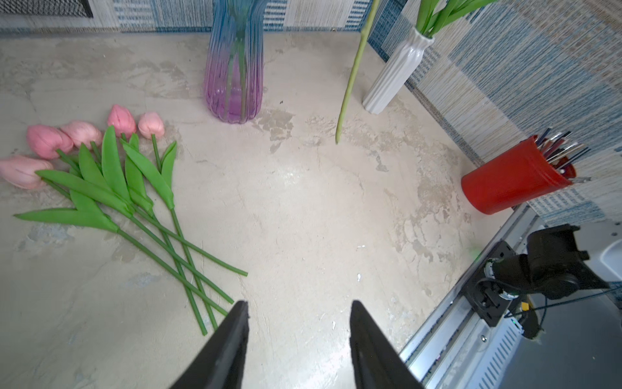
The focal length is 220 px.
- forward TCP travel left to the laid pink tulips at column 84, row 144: 221 mm
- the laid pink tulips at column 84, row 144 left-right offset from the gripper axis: left: 289 mm
